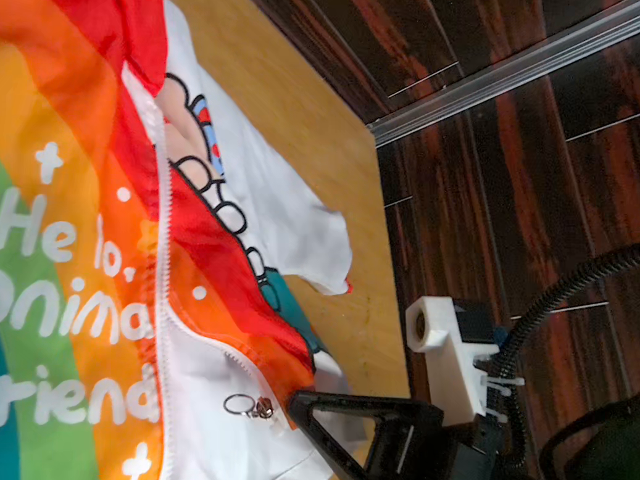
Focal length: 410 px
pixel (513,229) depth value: 0.695 m.
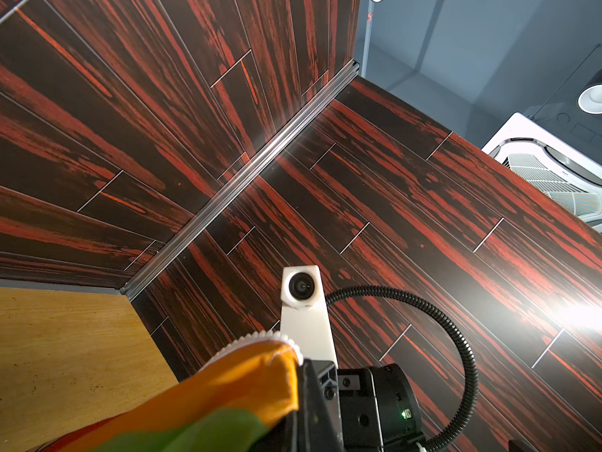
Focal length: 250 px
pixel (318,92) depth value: 0.788 m.
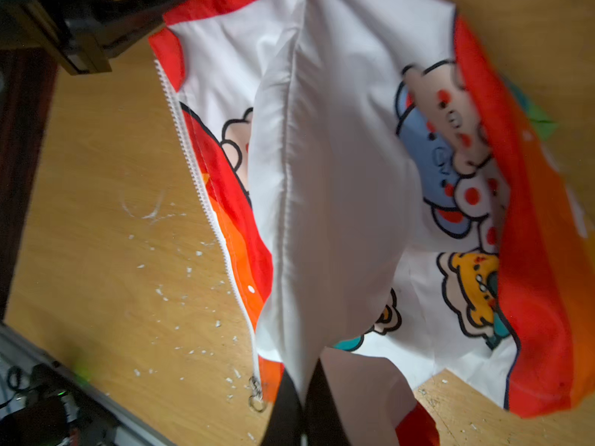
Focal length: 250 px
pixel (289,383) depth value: 0.075 m.
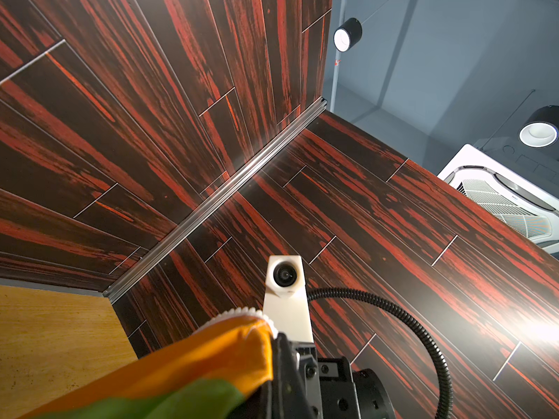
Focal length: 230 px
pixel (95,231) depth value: 0.527 m.
